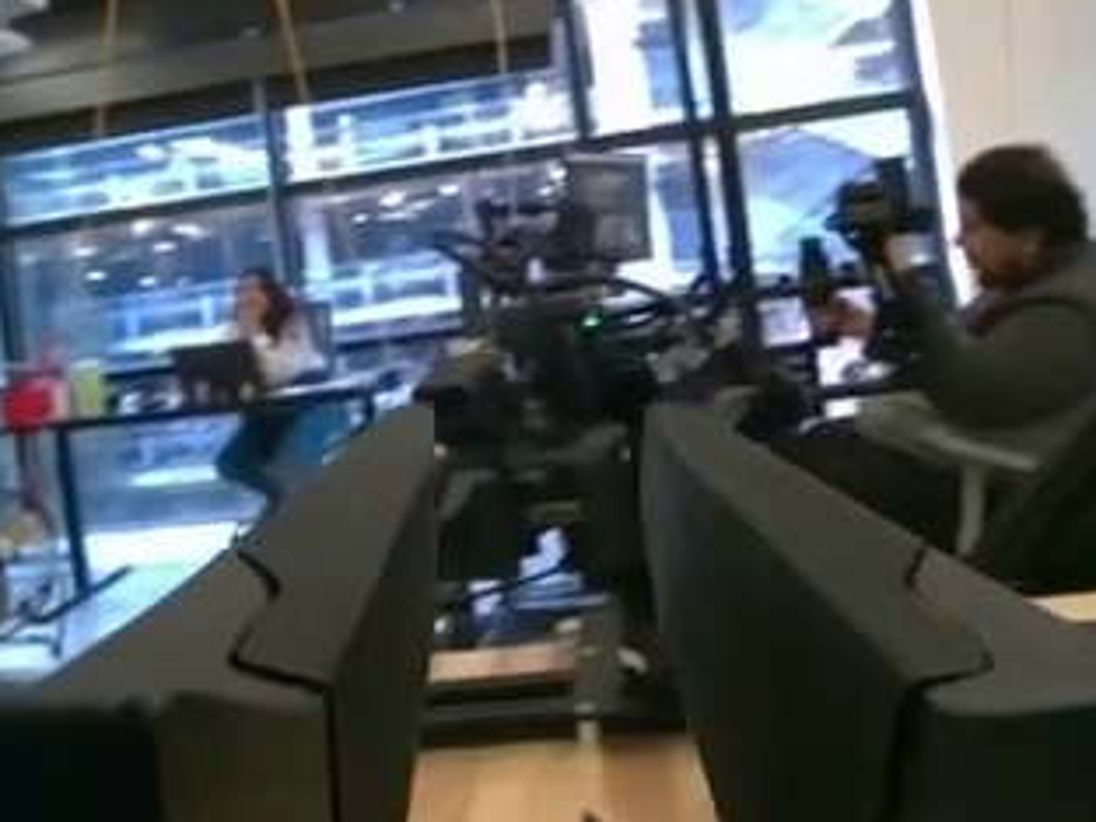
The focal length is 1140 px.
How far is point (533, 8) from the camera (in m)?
4.339
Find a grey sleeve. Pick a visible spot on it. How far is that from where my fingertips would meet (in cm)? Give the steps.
Where the fingertips would meet: pixel (546, 464), depth ≈ 11.0 cm
Grey sleeve: pixel (1013, 376), depth ≈ 186.3 cm
Forward = object depth − fingertip depth = 186.3 − 11.0 = 175.3 cm
Right of the fingertips ≈ 93.4 cm
Down from the fingertips ≈ 16.2 cm
Total distance = √(forward² + right² + down²) = √(175.3² + 93.4² + 16.2²) = 199.3 cm
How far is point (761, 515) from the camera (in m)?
0.081
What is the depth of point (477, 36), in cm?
435.9
